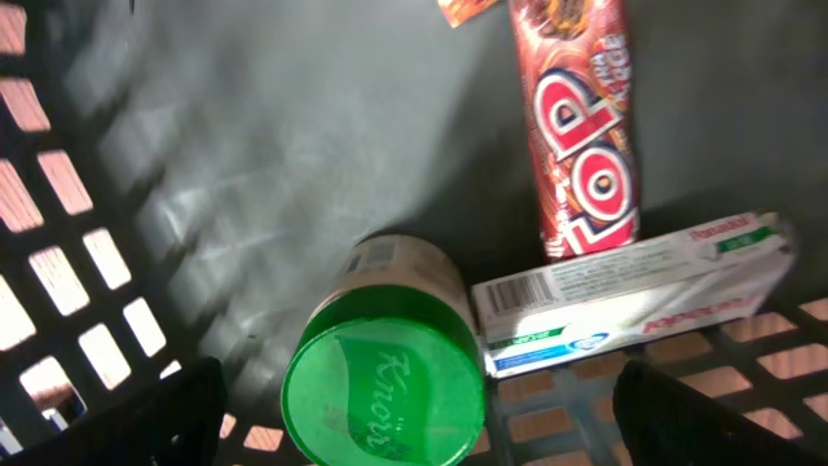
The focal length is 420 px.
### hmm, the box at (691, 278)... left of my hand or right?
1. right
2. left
1.

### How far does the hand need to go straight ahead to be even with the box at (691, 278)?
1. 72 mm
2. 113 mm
1.

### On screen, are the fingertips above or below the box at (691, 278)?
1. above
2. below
2.

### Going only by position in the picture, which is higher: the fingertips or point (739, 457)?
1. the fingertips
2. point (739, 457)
1.

